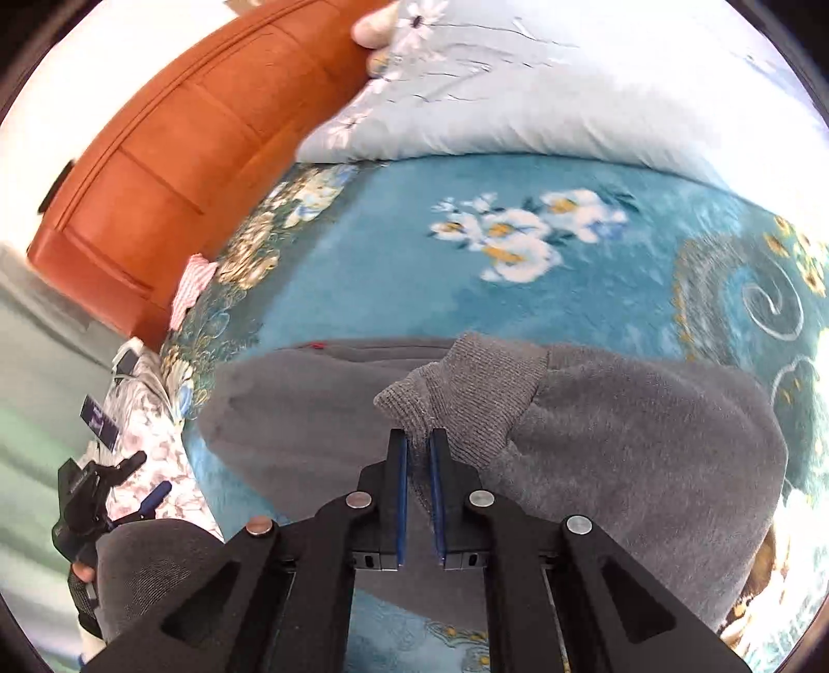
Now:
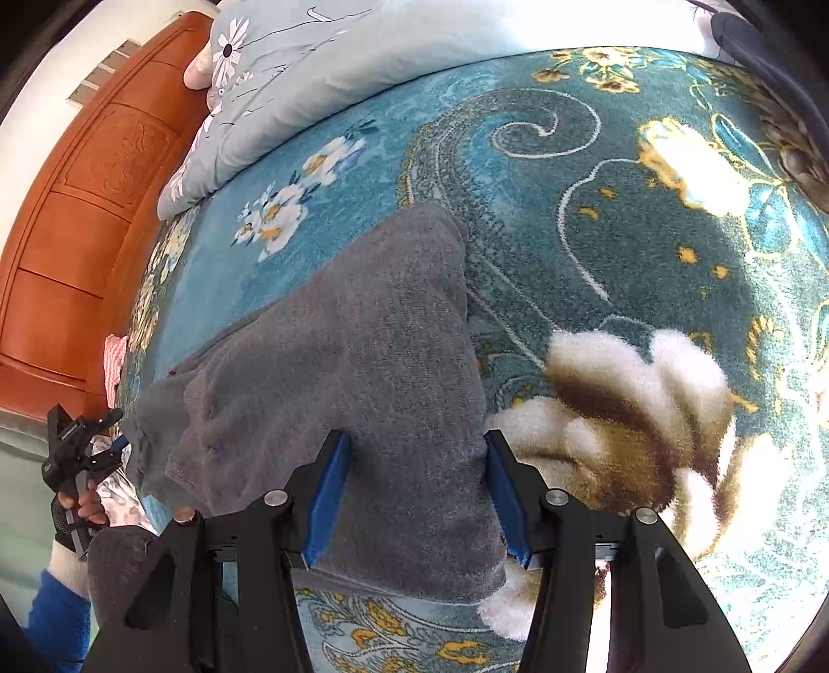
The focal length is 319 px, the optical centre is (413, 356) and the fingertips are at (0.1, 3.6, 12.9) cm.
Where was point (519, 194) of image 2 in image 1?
[756, 360]
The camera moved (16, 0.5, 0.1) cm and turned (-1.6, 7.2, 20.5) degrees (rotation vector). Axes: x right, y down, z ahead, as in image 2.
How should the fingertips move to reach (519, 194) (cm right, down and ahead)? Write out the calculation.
In image 1: (756, 360)
Lens distortion: too large to triangulate
Depth ≈ 15.4 cm
Right of the camera ≈ 5.9 cm
Down from the camera ≈ -9.1 cm
From the fingertips = (right, down, depth) - fingertips = (5.9, -9.1, 15.4) - (0.1, 3.6, 12.9) = (5.8, -12.7, 2.5) cm
Would the fingertips close on that exact spot? no
